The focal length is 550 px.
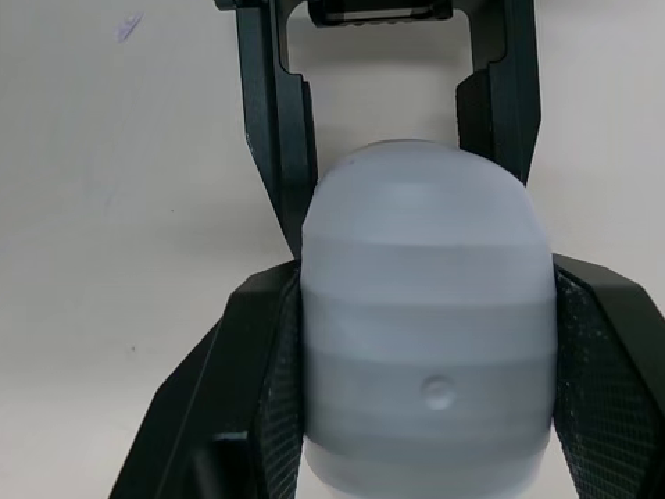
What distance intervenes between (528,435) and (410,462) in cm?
1.8

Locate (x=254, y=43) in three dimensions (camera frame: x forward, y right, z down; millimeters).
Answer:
(125, -18, -47)

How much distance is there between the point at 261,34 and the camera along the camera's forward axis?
12.5 cm

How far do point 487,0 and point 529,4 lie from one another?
1.1 cm

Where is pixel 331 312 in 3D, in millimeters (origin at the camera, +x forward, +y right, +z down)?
(79, 0, 9)

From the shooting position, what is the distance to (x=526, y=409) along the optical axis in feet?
0.256

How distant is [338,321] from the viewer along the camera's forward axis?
0.078 metres

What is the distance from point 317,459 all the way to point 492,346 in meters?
0.032

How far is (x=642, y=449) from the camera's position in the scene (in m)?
0.060

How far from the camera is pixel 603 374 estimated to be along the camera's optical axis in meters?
0.067

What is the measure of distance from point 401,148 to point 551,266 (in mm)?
30

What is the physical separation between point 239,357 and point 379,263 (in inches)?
0.91

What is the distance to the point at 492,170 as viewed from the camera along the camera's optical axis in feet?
0.275

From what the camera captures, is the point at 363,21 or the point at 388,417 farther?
the point at 363,21

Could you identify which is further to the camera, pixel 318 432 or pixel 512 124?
pixel 512 124

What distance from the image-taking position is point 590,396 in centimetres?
7.1

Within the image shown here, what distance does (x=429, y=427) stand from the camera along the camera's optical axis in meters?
0.075

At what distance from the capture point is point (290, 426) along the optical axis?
7.5cm

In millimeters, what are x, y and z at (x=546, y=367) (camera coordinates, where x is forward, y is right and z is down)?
(80, 32, 18)

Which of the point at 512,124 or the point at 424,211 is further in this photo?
the point at 512,124
